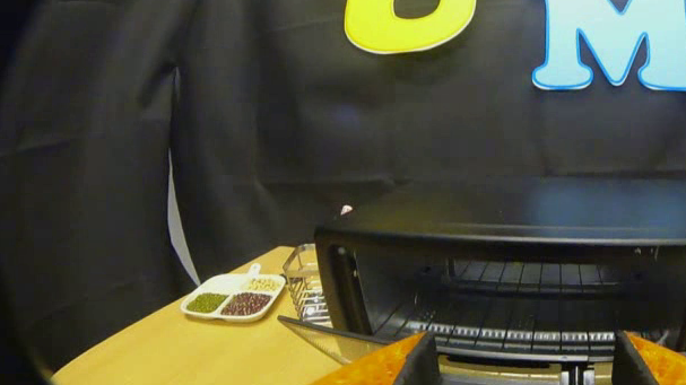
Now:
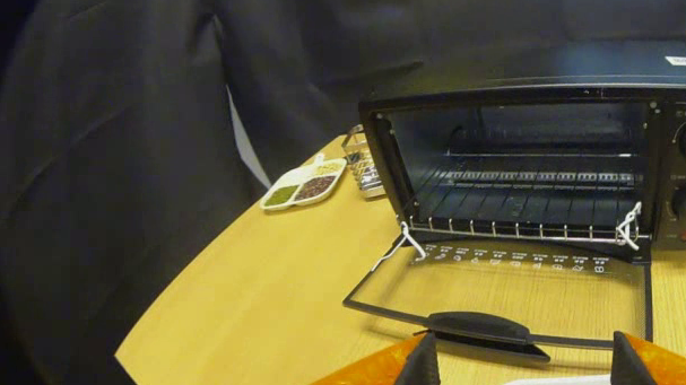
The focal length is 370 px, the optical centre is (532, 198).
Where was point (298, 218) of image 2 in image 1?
[225, 334]
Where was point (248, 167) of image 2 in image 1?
[176, 253]
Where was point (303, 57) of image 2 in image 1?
[256, 144]
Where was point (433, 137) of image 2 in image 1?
[403, 282]
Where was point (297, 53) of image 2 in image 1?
[251, 139]
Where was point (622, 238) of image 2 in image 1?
out of view
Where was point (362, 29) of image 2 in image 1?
[323, 127]
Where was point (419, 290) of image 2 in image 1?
out of view
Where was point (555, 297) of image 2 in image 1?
out of view
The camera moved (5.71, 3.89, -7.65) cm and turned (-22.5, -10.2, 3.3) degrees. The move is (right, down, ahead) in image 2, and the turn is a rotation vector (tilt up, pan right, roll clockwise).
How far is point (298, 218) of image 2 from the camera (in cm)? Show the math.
In image 1: (225, 334)
Lens distortion: too large to triangulate
Depth by eye ≈ 50.4 cm
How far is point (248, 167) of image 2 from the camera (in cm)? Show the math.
In image 1: (176, 253)
Lens distortion: too large to triangulate
Depth by eye ≈ 87.1 cm
